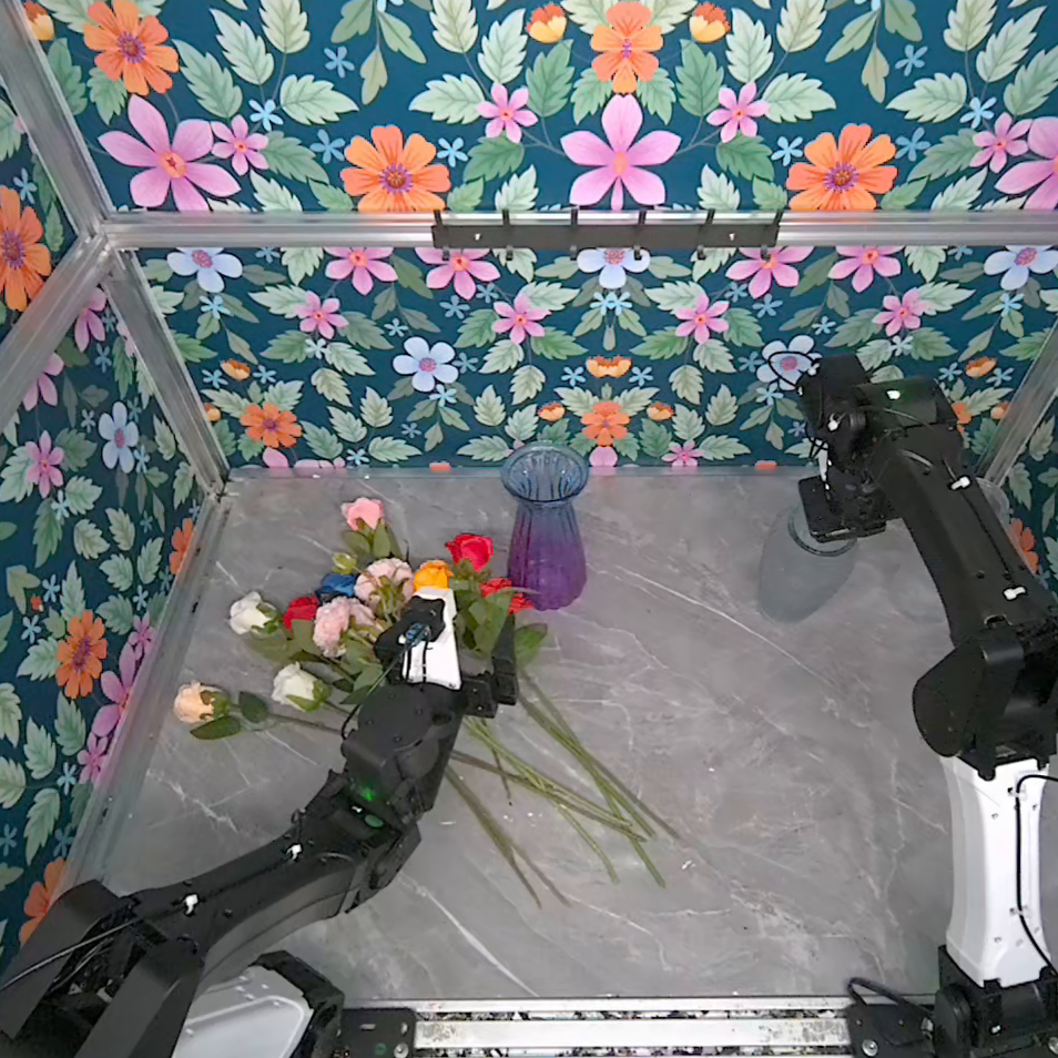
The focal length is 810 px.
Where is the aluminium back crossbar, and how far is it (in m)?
(616, 233), 0.932 m
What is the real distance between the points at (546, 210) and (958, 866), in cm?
78.7
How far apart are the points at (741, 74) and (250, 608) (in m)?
0.83
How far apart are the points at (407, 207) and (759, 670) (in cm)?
69.8
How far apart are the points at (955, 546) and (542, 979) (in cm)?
56.6
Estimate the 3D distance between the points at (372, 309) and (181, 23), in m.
0.35
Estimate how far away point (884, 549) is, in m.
1.13
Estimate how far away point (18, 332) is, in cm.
81.2
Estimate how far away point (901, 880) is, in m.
0.86
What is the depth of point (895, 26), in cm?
79.5
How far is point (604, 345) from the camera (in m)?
1.09
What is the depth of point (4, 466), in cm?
82.3
